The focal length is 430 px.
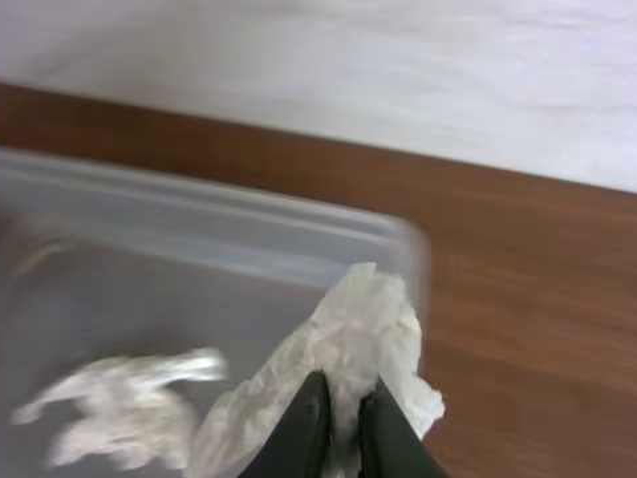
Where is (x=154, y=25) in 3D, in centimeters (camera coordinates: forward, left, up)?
(31.6, 11.7, 15.3)

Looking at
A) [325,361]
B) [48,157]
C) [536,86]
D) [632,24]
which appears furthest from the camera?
[48,157]

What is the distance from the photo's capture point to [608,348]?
267 mm

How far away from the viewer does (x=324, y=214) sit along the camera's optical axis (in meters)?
0.240

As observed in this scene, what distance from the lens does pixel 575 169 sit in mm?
313

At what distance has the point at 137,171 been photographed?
1.283 ft

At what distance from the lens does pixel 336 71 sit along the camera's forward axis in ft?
0.986

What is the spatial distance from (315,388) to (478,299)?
0.242 m

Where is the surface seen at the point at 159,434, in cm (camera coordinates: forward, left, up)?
(25.6, 9.2, -11.4)

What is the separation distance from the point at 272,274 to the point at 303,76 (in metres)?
0.146

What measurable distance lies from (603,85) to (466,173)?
0.117 meters

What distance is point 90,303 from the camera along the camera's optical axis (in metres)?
0.329

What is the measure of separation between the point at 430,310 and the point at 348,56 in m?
0.181

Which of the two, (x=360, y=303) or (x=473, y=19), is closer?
(x=360, y=303)

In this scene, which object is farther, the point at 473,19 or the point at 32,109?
the point at 32,109

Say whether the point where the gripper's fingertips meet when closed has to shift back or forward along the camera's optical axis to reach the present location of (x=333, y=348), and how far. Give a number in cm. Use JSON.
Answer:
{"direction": "forward", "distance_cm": 1.8}

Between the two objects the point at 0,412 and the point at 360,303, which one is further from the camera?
the point at 0,412

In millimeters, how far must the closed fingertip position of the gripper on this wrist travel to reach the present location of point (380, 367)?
15

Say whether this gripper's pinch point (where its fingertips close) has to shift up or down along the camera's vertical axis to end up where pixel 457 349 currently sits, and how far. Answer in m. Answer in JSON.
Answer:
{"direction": "down", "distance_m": 0.040}

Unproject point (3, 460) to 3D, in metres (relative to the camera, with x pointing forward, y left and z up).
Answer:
(0.286, 0.200, -0.141)

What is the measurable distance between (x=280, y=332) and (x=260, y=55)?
196 mm

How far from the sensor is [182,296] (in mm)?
321

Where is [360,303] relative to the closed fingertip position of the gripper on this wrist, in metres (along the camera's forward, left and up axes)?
(0.023, -0.006, 0.016)

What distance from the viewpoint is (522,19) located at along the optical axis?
0.731 feet

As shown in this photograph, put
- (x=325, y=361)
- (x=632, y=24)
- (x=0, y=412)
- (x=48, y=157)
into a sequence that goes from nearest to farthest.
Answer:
(x=325, y=361)
(x=632, y=24)
(x=0, y=412)
(x=48, y=157)

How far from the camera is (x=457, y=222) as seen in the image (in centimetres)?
32.4

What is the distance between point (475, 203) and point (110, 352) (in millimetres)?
288
